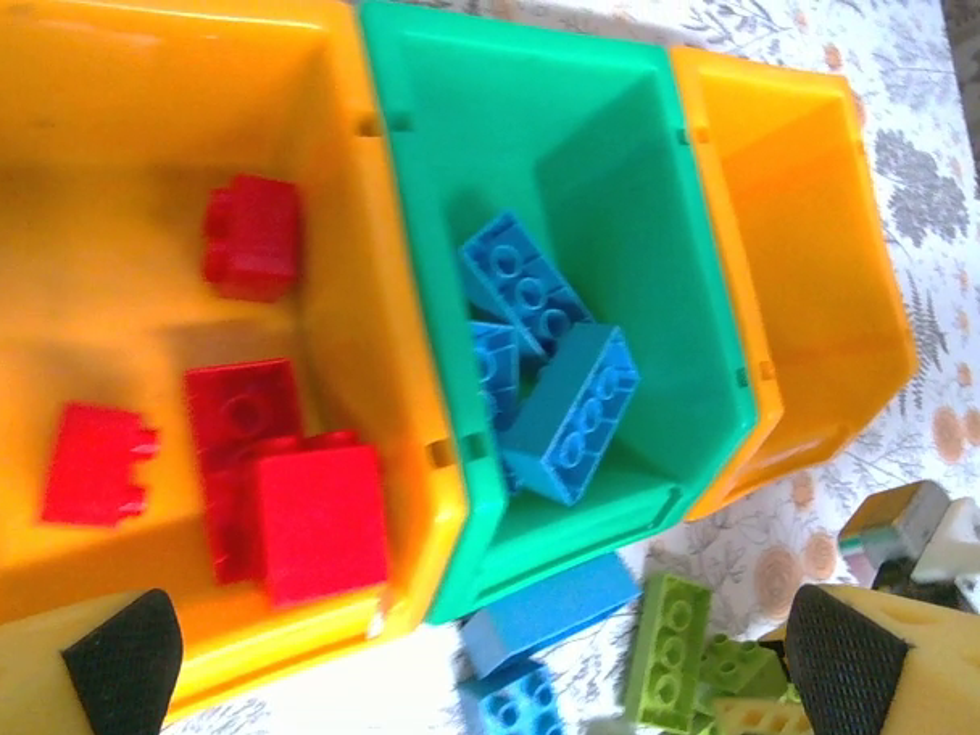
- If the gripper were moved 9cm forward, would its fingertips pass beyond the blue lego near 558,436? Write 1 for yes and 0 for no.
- 0
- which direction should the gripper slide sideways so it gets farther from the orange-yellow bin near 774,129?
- Left.
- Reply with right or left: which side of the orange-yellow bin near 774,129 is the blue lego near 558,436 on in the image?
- Left.
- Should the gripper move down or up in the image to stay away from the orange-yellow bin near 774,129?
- Down.
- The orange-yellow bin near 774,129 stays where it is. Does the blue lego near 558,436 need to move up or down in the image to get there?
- Up.
